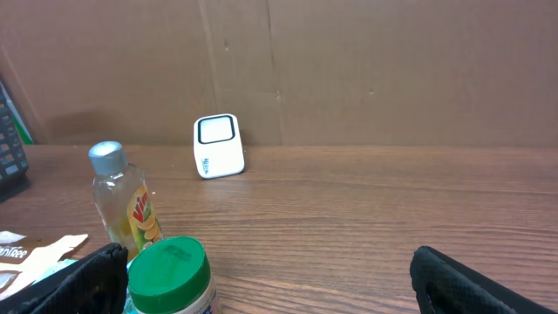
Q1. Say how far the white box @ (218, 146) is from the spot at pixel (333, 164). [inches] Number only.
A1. 8.7

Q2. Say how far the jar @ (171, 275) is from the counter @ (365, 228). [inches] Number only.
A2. 9.9

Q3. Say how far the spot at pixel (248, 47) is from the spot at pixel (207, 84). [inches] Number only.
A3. 5.2

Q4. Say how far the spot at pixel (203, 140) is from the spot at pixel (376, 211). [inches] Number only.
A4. 13.1

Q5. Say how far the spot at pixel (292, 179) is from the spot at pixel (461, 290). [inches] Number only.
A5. 17.3

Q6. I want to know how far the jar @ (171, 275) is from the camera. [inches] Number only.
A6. 9.0

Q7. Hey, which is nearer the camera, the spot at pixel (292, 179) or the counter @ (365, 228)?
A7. counter @ (365, 228)

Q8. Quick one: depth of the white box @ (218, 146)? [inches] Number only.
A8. 20.9

